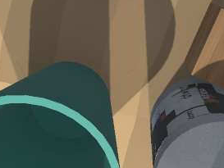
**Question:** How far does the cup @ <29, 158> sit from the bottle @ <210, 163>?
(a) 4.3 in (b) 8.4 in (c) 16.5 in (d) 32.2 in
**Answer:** a

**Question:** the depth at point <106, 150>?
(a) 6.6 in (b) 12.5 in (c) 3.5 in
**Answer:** a

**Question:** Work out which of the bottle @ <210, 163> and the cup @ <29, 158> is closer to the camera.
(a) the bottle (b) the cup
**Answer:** a

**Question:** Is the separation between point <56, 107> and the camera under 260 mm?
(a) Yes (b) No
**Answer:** a

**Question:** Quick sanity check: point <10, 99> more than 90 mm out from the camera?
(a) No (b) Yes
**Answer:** b

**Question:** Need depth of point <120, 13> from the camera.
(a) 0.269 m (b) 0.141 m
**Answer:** a

